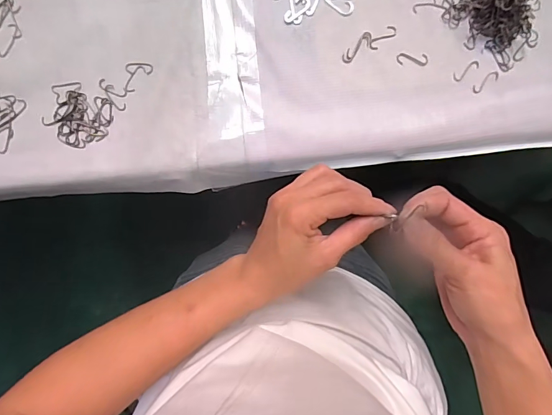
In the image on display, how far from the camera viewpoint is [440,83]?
45.9cm

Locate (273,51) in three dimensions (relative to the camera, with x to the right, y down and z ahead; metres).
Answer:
(-0.004, -0.187, 0.448)

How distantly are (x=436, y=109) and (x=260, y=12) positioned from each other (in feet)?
0.780

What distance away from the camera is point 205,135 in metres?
0.449

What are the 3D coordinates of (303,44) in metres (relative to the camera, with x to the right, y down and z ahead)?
(0.032, -0.196, 0.450)

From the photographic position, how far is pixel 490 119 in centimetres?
46.3

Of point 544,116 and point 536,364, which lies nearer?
point 536,364

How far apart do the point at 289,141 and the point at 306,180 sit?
0.151 m

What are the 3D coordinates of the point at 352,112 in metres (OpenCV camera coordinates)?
(0.089, -0.113, 0.453)

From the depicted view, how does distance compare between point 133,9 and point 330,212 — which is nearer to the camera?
point 330,212

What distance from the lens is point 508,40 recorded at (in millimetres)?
446

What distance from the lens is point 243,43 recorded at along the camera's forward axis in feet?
1.467

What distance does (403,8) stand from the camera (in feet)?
1.479

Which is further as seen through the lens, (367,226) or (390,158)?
(390,158)

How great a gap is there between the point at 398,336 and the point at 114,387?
10.04 inches

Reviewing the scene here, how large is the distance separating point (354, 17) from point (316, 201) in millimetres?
278

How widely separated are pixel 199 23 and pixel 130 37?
8.5 cm

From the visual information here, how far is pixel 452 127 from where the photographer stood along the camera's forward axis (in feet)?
1.509

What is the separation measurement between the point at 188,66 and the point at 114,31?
0.099 metres

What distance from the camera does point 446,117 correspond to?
460 millimetres

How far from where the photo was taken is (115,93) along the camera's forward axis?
1.449ft
